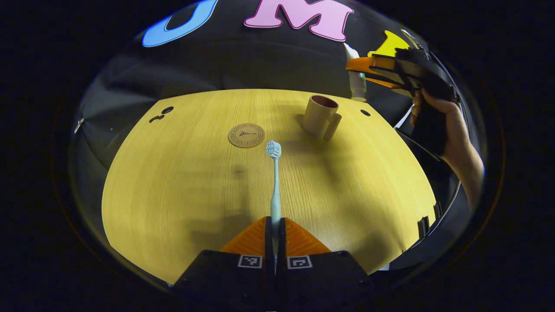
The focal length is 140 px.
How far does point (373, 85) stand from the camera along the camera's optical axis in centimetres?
48.7

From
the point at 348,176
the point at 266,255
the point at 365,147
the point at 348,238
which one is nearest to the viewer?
the point at 266,255

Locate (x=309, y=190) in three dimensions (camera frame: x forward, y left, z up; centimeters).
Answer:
(24.9, -5.9, -6.9)

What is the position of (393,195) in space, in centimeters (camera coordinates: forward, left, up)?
(25.5, -30.0, -11.1)

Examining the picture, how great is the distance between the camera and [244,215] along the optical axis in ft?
0.669

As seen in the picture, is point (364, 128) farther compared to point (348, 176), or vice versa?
point (364, 128)

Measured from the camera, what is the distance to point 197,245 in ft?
0.498

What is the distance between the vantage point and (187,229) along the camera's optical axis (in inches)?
6.48

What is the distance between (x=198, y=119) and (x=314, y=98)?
334mm

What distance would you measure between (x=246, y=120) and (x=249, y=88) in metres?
0.259

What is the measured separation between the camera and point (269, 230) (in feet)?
0.354

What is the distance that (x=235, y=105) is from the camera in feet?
1.356

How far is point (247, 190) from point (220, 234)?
3.97 inches

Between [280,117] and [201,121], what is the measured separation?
0.764 feet

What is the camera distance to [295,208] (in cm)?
22.4

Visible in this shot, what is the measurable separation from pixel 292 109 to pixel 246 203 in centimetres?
36.2

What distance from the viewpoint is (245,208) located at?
0.212 metres

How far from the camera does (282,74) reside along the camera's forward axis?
1.489 ft

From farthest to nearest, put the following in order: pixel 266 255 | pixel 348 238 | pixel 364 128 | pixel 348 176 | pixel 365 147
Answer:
1. pixel 364 128
2. pixel 365 147
3. pixel 348 176
4. pixel 348 238
5. pixel 266 255

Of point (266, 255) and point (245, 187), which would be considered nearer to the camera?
point (266, 255)

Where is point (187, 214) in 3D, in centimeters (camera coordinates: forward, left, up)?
(18.2, 15.6, -10.9)

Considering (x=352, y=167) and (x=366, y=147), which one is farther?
(x=366, y=147)

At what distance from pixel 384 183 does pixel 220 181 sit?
1.267 ft
